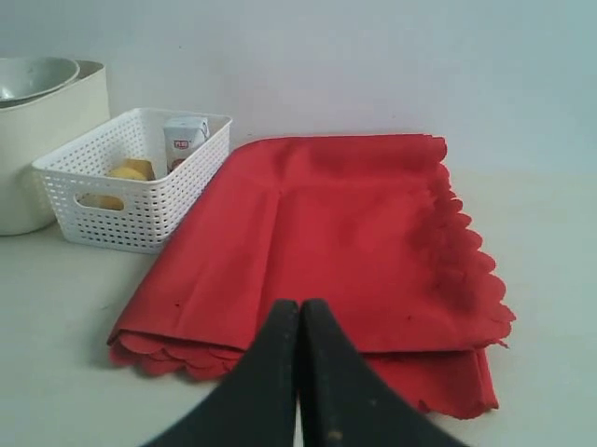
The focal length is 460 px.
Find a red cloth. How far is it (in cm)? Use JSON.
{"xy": [353, 223], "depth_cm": 52.2}
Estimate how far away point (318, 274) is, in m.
0.436
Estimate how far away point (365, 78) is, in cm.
62.5
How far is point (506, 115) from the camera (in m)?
0.632
